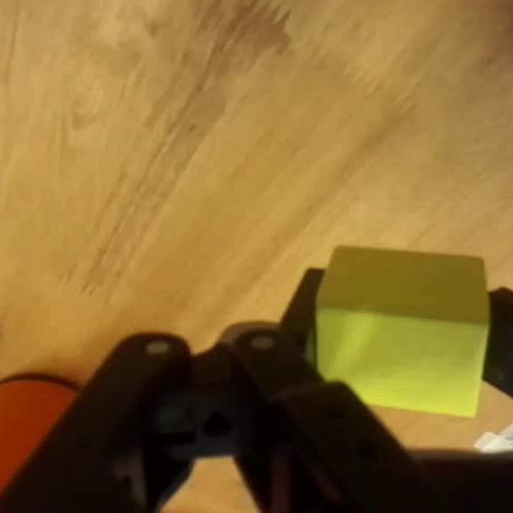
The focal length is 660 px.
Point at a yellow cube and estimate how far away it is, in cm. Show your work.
Pixel: (400, 365)
Opposite edges: (315, 316), (487, 340)
Span in pixels = √((487 − 315)² + (340 − 316)²) = 174 px
Physical span ≈ 3.5 cm
Depth = focal length × physical span / span in pixels = 660 × 3.5 / 174 = 13.3 cm
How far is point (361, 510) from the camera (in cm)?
7.6
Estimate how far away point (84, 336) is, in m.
0.274
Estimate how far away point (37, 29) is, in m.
0.195
